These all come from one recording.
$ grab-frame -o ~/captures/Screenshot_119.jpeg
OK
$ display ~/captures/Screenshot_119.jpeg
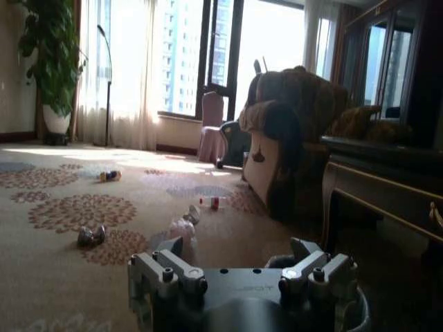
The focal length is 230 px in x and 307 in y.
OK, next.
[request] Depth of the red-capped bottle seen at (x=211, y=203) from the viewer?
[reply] 174 cm.
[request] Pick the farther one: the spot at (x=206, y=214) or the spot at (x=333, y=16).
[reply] The spot at (x=333, y=16).
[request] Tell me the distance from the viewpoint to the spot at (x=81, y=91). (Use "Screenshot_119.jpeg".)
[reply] 371 cm.
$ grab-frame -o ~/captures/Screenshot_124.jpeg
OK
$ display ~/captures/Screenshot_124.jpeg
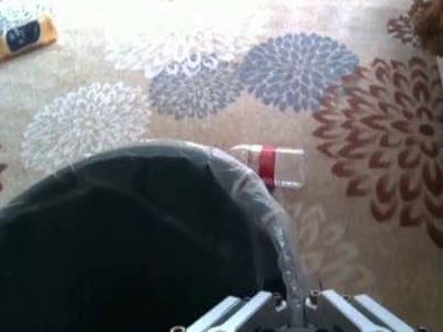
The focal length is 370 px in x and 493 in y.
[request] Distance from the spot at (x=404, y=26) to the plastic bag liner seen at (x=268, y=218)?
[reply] 120 cm.
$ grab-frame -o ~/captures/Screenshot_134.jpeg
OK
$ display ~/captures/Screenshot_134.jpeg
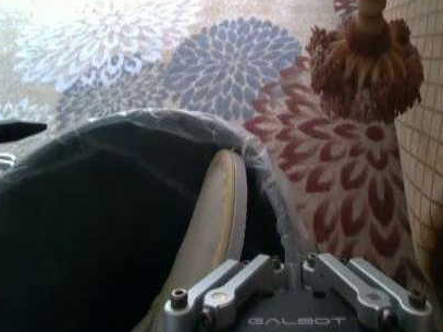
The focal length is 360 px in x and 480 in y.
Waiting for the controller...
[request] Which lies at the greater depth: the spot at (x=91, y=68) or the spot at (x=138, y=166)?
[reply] The spot at (x=91, y=68).
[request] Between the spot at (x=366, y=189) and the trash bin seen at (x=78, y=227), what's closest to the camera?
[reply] The trash bin seen at (x=78, y=227).
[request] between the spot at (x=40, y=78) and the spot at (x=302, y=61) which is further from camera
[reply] The spot at (x=40, y=78).
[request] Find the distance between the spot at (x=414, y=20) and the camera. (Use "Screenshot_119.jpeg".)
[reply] 271 cm.
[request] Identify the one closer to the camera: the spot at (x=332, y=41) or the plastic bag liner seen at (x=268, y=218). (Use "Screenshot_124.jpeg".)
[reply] The plastic bag liner seen at (x=268, y=218).
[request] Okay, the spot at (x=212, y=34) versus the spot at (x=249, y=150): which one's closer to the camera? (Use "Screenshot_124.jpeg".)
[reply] The spot at (x=249, y=150).
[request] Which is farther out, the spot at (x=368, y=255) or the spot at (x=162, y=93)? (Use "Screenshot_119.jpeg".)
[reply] The spot at (x=162, y=93).
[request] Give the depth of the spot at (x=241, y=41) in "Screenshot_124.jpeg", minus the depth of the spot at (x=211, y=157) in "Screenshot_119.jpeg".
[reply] -240 cm.
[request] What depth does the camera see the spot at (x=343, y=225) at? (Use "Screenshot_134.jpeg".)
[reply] 60 cm.
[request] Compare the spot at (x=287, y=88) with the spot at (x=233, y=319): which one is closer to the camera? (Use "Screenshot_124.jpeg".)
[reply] The spot at (x=233, y=319).
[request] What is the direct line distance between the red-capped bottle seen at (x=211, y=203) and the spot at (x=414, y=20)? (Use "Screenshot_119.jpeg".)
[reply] 300 cm.
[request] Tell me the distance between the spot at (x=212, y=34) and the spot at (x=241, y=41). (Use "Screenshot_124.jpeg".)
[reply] 12 cm.
